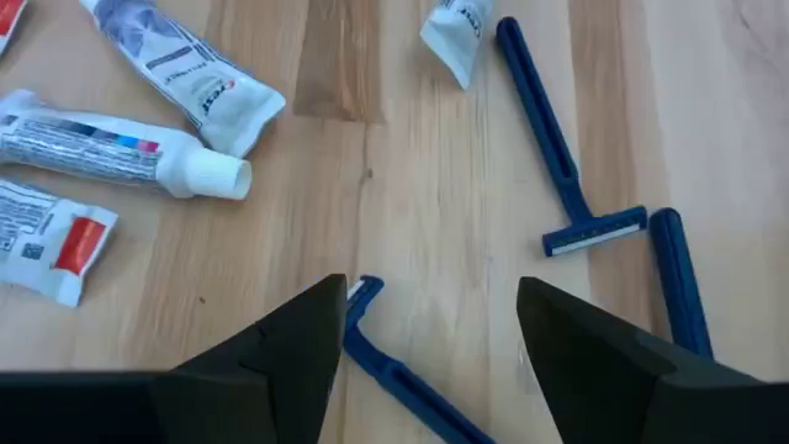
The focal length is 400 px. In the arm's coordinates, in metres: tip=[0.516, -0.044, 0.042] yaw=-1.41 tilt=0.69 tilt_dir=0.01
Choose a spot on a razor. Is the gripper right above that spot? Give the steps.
Razor: at (395, 363)
Where the gripper would land: (406, 311)
Error right in the picture ≈ -0.005 m
Error up in the picture ≈ -0.019 m
Picture right, in the arm's axes = (cos(yaw), sin(yaw)) = (cos(-1.41), sin(-1.41)) = (0.160, -0.987)
Picture up, in the arm's axes = (-sin(yaw), cos(yaw)) = (0.987, 0.160)
Move = error right × picture right + error up × picture up = -0.005 × (0.160, -0.987) + (-0.019) × (0.987, 0.160) = (-0.020, 0.002) m
Target = tip + move = (0.516, -0.044) + (-0.020, 0.002) = (0.496, -0.042) m
Length of the move = √((-0.020)² + 0.002²) = 0.02010 m
Lined up (within 0.02 m)? 0.02010 ≥ 0.02, so no
